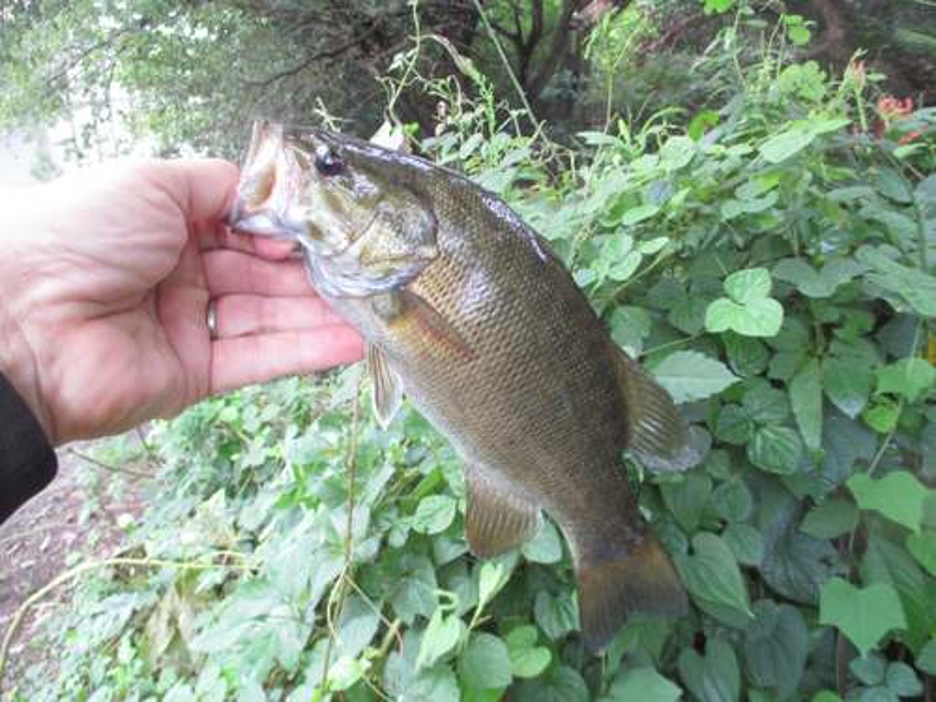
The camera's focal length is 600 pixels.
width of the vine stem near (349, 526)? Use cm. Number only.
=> 0.3
